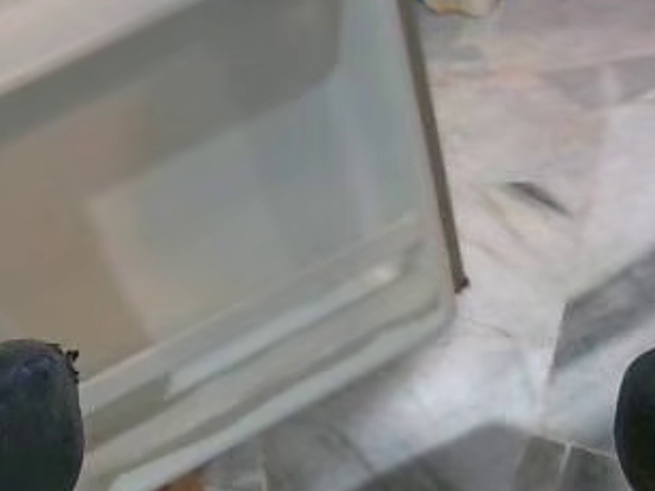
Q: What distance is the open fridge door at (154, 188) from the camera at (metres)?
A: Approx. 0.655 metres.
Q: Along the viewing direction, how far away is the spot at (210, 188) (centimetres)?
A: Approx. 68.4 centimetres.
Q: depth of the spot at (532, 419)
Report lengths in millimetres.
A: Approx. 984 millimetres.
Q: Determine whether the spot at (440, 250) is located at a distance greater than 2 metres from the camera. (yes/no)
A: No.
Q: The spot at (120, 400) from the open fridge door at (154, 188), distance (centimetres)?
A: Approx. 17.8 centimetres.
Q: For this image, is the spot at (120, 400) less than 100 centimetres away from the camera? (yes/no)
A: Yes.
